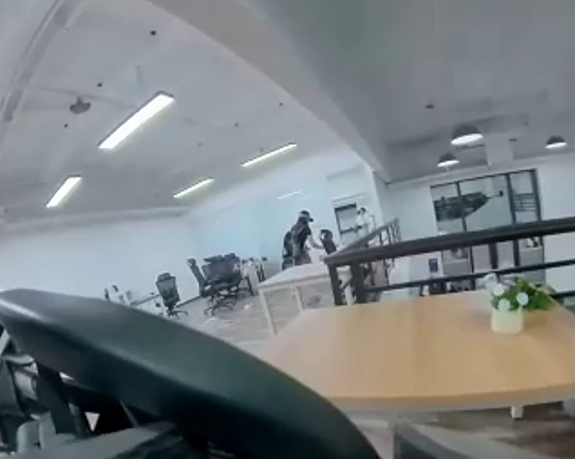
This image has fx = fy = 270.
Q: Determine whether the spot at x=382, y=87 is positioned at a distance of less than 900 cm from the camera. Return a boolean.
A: true
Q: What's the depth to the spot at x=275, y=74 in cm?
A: about 164 cm
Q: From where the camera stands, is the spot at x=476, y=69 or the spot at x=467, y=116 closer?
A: the spot at x=476, y=69
